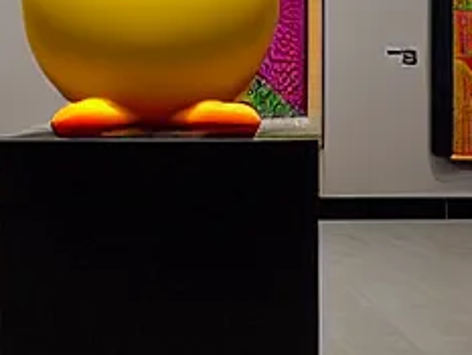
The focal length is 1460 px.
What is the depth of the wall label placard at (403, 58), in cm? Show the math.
Edges: (385, 56), (418, 57)
Actual size ~ 22.2 cm
Size in the image = sqrt((418 - 385)**2 + (57 - 56)**2) = 33 px
Depth = focal length * actual size / size in the image = 1460 * 22.2 / 33 = 982.2 cm
